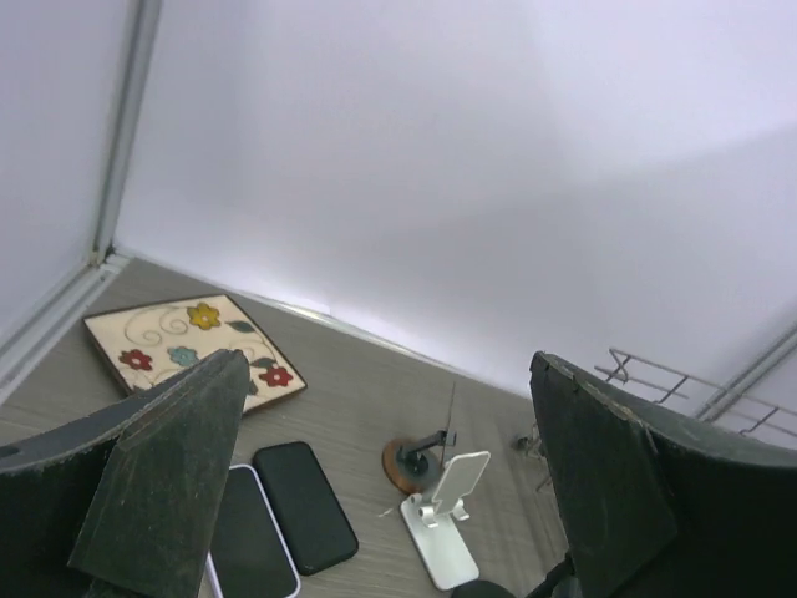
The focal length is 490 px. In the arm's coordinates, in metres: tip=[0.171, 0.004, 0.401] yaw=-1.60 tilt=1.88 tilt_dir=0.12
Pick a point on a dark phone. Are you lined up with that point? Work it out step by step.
Dark phone: at (304, 505)
Where the gripper would land if lowered vertically: below the image
Gap right in the image ≈ 0.073 m
Gap up in the image ≈ 0.222 m
Image right, in the arm's axes = (cos(yaw), sin(yaw)) = (cos(-1.60), sin(-1.60)) = (-0.029, -1.000)
Image up, in the arm's axes = (-sin(yaw), cos(yaw)) = (1.000, -0.029)
Move = gap right × image right + gap up × image up = 0.073 × (-0.029, -1.000) + 0.222 × (1.000, -0.029) = (0.220, -0.079) m
Goal = tip + move = (0.171, 0.004) + (0.220, -0.079) = (0.391, -0.075) m
Distance to move = √(0.220² + (-0.079)²) = 0.234 m
Lined up (within 0.02 m)? 0.234 ≥ 0.02, so no
